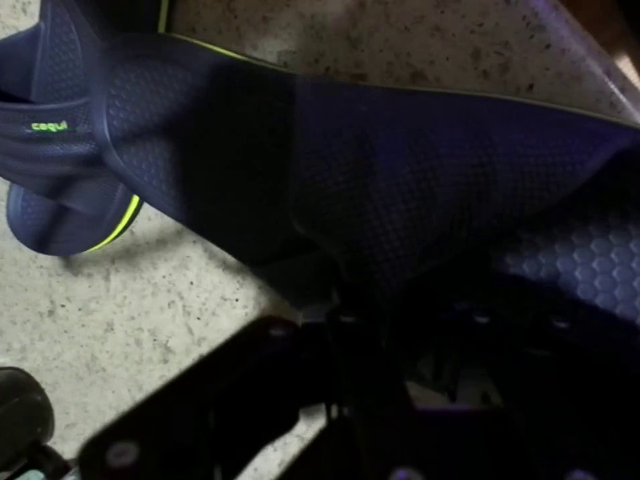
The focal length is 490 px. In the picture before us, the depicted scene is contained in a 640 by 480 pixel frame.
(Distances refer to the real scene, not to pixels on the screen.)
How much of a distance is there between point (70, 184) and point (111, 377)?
0.639 ft

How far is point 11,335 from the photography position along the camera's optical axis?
0.45 m

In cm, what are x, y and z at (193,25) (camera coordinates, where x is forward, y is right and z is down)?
(29.2, -7.7, -13.1)

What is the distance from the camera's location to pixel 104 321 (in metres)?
0.40

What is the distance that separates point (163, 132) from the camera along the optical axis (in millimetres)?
174

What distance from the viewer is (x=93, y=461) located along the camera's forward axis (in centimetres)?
7.7

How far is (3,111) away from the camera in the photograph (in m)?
0.27

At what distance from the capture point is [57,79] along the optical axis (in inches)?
12.23

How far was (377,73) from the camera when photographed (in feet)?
0.86

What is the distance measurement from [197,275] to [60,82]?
15.8 centimetres

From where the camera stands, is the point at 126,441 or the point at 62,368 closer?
the point at 126,441

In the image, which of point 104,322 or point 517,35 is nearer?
point 517,35

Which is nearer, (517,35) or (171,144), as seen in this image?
(171,144)

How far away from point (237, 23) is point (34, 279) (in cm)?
29.6

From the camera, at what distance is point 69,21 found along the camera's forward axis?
296mm

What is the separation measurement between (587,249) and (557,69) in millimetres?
121

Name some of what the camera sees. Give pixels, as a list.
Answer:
- bottom there (403, 169)

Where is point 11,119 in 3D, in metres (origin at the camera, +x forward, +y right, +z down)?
(0.270, -0.178, -0.070)
